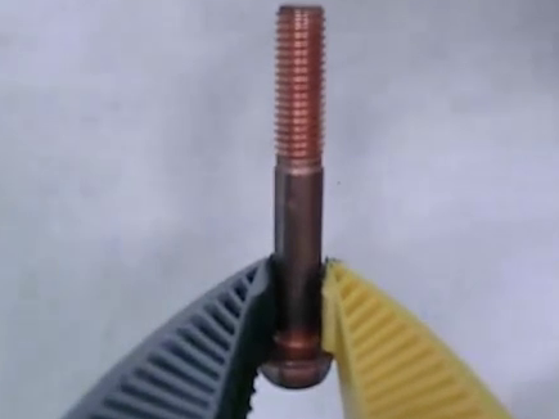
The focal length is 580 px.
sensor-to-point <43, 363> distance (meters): 0.20
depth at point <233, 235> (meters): 0.18
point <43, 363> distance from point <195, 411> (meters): 0.13
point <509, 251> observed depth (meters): 0.18
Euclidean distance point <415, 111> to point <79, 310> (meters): 0.12
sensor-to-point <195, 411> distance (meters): 0.09
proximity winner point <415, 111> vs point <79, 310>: point <415, 111>
